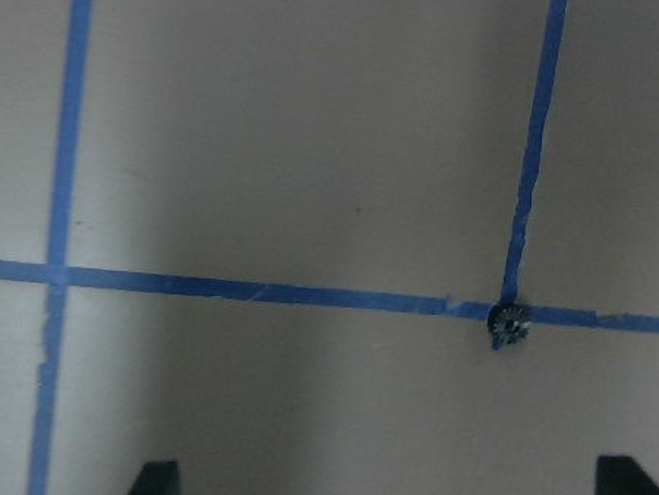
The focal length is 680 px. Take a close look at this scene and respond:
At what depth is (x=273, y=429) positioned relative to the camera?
37.9 cm

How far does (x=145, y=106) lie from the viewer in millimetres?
343

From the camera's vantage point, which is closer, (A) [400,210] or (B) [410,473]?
(A) [400,210]

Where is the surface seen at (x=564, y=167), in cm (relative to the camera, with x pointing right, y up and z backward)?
(13.1, 4.5, -37.8)

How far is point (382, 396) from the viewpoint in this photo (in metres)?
0.38

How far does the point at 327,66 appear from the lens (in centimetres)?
35.2

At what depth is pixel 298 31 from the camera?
1.140 ft

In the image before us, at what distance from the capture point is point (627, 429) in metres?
0.41

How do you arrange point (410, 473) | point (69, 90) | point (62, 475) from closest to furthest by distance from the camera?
point (69, 90) < point (62, 475) < point (410, 473)

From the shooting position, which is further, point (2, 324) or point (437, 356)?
point (437, 356)

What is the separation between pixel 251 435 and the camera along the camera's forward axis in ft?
1.24

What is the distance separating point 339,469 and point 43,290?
18.8 centimetres

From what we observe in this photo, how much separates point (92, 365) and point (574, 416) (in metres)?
0.28

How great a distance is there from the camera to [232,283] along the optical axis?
14.29 inches

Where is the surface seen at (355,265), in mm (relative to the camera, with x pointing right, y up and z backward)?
(14, -10, -371)

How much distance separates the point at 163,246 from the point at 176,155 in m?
0.05

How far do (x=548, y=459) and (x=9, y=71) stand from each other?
0.36 metres

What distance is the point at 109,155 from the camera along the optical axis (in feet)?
1.13

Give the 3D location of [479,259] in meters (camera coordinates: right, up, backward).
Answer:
(0.084, -0.007, -0.379)

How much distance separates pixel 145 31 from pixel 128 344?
0.16m

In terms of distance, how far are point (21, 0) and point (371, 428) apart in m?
0.29

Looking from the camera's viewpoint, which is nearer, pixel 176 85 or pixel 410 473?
pixel 176 85

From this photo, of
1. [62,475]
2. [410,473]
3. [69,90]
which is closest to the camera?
[69,90]
